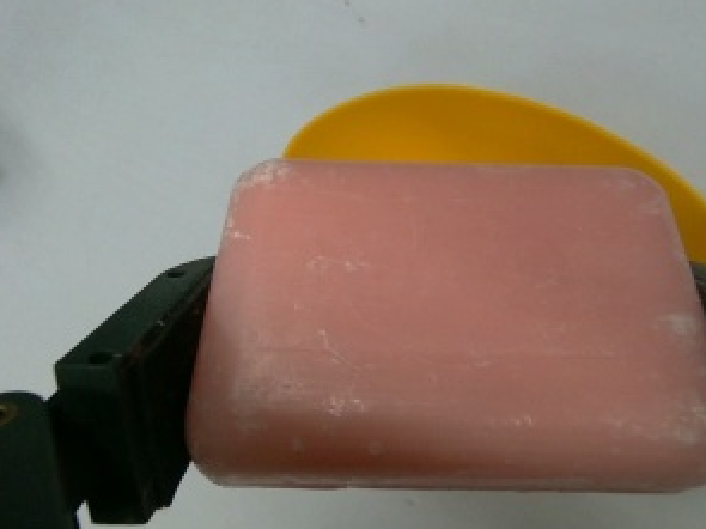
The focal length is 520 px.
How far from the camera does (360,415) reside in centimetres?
6.6

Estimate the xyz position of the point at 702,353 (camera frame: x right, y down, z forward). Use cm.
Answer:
(4.9, 1.2, 6.8)

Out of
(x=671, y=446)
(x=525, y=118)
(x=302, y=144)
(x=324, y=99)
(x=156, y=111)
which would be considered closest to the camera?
(x=671, y=446)

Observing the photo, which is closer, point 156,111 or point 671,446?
point 671,446

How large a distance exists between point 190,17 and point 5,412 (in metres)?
0.255

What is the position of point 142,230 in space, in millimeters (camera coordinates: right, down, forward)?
(-93, -15, 242)

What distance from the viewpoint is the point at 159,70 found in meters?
0.269

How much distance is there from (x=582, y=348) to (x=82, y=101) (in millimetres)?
291

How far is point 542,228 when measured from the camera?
3.07 inches

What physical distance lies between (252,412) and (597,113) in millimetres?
168

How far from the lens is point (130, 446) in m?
0.067

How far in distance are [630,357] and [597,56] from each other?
0.523 feet

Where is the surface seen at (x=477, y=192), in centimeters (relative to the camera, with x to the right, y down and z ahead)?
(2.0, -1.1, 8.2)

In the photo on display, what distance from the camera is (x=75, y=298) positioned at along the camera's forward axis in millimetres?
245

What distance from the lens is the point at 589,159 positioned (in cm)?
12.8

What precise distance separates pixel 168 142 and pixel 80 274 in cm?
7.3

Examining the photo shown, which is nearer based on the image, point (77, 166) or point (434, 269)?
point (434, 269)

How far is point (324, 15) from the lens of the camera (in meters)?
0.241

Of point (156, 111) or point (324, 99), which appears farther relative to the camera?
point (156, 111)

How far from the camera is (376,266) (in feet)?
0.251

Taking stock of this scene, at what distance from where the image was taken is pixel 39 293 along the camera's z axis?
0.254 meters

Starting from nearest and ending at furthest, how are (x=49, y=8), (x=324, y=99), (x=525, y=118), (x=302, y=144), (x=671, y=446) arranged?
(x=671, y=446), (x=525, y=118), (x=302, y=144), (x=324, y=99), (x=49, y=8)

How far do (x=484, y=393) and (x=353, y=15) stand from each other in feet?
0.698
